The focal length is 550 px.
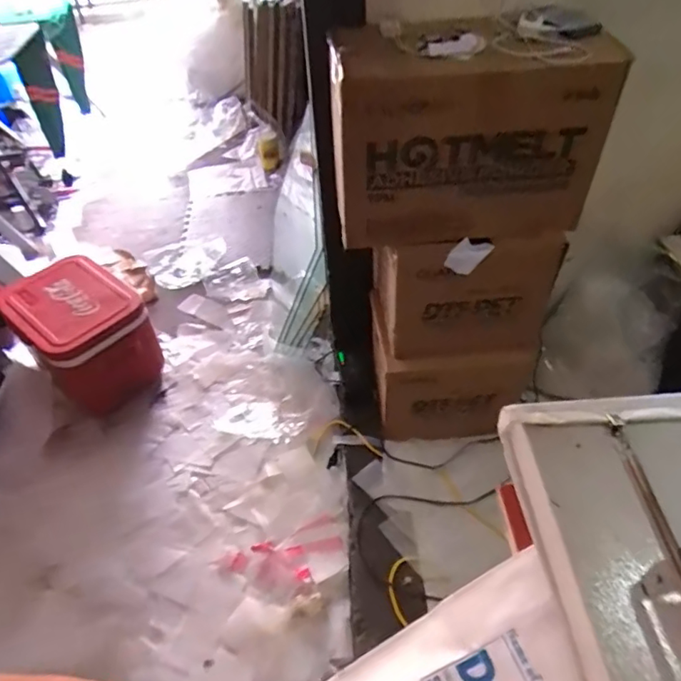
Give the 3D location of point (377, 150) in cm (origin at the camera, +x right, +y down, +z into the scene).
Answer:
(7.4, -37.4, 108.6)

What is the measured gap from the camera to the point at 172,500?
5.298 feet

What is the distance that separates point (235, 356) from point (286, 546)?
2.521ft

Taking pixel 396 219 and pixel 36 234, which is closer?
pixel 396 219

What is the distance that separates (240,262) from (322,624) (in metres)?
1.385

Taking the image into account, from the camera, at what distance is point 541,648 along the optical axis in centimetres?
47.5

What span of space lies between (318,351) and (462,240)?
92.0cm

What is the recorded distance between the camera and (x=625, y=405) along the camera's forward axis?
1.632ft

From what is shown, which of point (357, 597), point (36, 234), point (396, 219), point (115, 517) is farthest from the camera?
point (36, 234)

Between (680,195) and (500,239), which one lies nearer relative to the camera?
(500,239)

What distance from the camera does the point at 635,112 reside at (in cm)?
155.7

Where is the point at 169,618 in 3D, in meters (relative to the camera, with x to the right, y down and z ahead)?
(-0.428, 0.695, 1.376)

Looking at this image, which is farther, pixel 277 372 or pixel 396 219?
pixel 277 372

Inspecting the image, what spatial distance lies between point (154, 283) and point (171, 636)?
1.370m

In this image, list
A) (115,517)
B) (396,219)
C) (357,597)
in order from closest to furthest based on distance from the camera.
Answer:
1. (396,219)
2. (357,597)
3. (115,517)

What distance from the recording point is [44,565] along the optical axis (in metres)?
1.487

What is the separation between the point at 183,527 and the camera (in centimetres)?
156.2

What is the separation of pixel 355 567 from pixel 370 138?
103.4 cm

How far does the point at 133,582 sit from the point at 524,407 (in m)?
1.318

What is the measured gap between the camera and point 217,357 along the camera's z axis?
2.018 meters

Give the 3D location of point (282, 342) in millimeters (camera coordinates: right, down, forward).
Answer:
(-201, 6, 1902)

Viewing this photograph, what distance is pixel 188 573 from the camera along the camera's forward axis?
1.464 meters

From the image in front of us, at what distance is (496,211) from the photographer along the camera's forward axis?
1.222 metres
